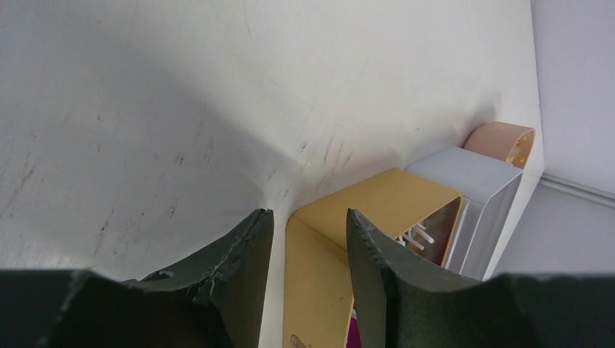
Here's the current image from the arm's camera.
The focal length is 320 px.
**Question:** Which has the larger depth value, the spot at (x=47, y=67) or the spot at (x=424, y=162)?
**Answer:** the spot at (x=424, y=162)

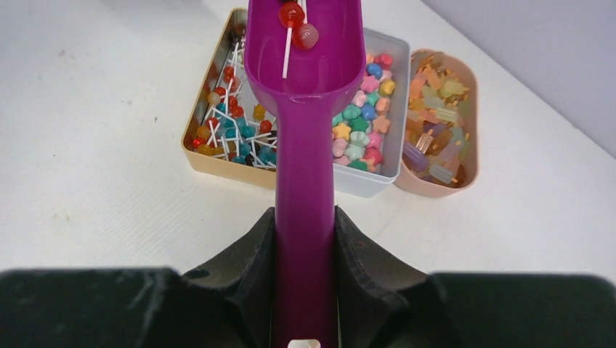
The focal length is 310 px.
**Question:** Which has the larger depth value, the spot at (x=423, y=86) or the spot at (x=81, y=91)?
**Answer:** the spot at (x=423, y=86)

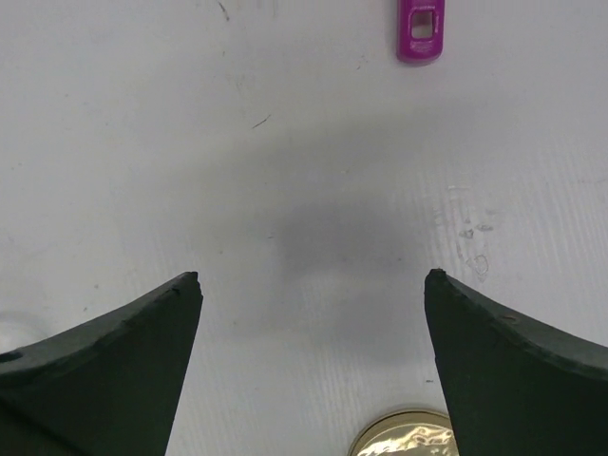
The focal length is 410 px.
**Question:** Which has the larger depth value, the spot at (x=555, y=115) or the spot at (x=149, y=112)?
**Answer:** the spot at (x=149, y=112)

